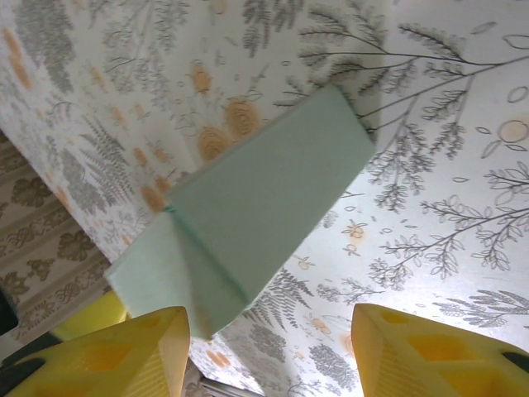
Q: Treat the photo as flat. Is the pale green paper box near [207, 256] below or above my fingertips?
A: above
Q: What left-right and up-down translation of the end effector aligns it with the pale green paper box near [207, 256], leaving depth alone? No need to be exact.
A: 20 mm to the left, 12 mm up
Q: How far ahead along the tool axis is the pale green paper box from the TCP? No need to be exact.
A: 15 mm
